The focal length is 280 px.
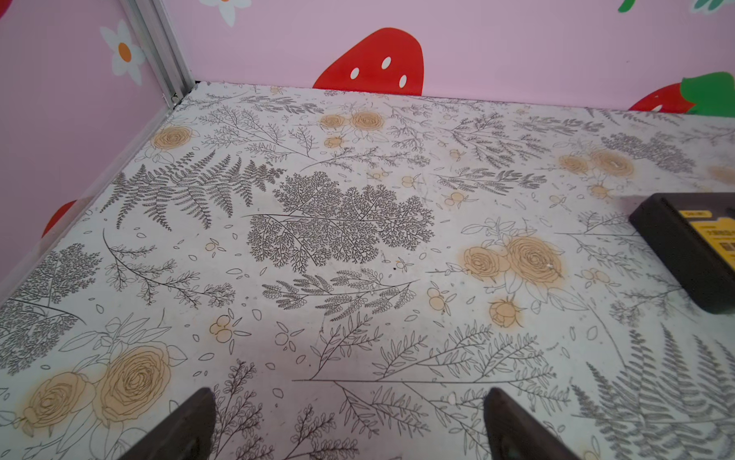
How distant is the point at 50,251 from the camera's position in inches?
7.82

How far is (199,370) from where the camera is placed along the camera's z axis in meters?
0.155

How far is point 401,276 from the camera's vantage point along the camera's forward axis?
0.669ft

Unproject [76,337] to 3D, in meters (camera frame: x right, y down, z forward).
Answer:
(-0.185, 0.064, 0.161)

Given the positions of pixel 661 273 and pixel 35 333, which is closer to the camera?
pixel 35 333

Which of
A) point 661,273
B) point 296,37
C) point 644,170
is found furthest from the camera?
point 296,37

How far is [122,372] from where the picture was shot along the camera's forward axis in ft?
0.497

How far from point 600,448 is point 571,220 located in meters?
0.162

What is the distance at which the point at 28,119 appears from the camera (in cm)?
23.3

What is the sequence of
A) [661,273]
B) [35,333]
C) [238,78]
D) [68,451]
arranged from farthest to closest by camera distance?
[238,78] → [661,273] → [35,333] → [68,451]

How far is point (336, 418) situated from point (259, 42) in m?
0.420

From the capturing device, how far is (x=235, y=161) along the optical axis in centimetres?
27.5

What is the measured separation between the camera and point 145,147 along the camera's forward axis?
0.280 m

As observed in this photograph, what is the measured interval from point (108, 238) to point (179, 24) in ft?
0.984

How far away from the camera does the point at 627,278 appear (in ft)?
0.705

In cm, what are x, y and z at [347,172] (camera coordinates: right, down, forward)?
(-2.1, -5.1, 27.3)

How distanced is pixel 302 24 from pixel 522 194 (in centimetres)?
32.5

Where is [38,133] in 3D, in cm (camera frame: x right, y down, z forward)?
(-30.4, -8.4, 24.1)

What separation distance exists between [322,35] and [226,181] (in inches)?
9.23

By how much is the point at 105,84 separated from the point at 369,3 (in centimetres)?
31.8

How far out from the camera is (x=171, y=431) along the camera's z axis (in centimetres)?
7.0

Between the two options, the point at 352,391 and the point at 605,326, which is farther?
the point at 605,326

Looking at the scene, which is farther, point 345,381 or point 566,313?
point 566,313
